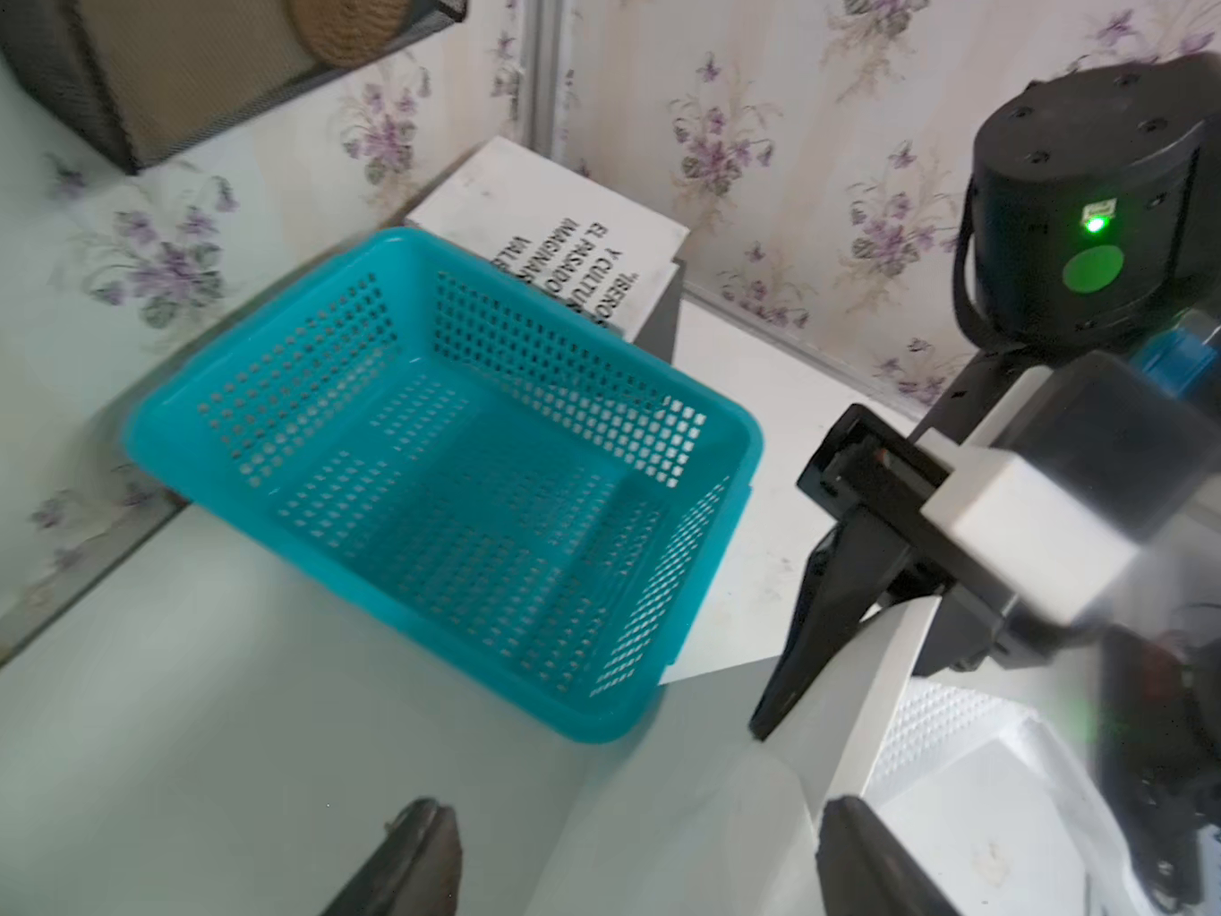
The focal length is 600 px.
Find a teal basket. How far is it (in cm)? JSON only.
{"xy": [497, 475], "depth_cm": 50.6}
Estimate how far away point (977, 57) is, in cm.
51.4
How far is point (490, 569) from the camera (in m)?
0.463
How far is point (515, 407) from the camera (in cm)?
54.0
